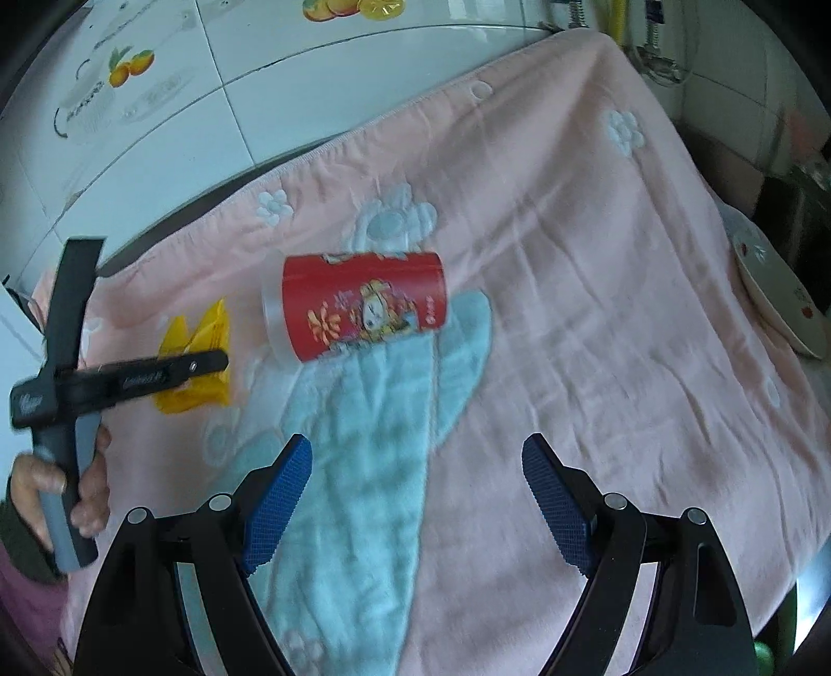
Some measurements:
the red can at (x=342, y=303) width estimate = 6 centimeters
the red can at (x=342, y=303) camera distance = 19 centimeters
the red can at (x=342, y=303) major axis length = 11 centimeters
